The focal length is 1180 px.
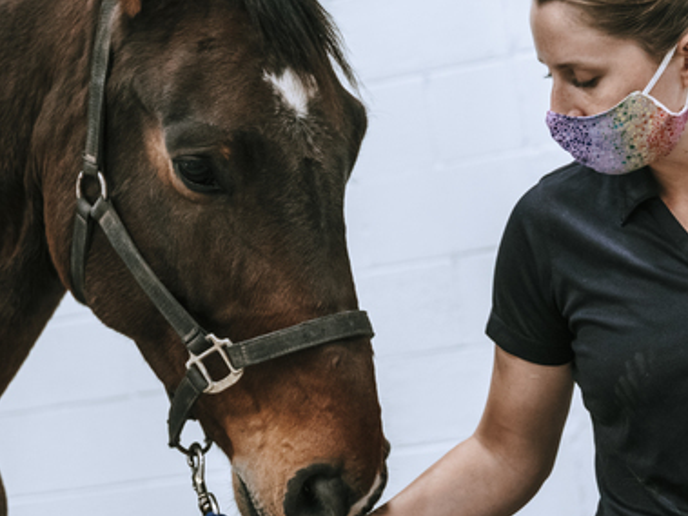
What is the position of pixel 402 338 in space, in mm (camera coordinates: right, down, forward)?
(119, 171, 2493)

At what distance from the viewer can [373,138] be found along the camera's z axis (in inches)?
99.0

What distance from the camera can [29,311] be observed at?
1.35 metres

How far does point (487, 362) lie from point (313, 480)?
4.56 feet

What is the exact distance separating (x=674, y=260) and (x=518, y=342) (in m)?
0.20

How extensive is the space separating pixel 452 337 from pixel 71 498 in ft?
2.98

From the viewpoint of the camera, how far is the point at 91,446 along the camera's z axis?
2.55 metres

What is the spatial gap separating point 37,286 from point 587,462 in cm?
142

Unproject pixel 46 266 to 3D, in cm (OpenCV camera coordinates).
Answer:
(-35, 1, 134)

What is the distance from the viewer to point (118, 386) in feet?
8.39

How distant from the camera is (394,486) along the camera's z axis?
2.54 meters

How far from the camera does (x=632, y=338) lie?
1190mm

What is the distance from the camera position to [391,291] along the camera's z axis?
8.20 feet

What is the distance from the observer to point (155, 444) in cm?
254

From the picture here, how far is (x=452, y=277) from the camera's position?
2484 millimetres

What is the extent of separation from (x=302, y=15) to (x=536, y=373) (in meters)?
0.47

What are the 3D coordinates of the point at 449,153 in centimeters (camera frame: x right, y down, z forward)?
(21, -22, 250)

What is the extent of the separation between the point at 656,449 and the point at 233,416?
42cm
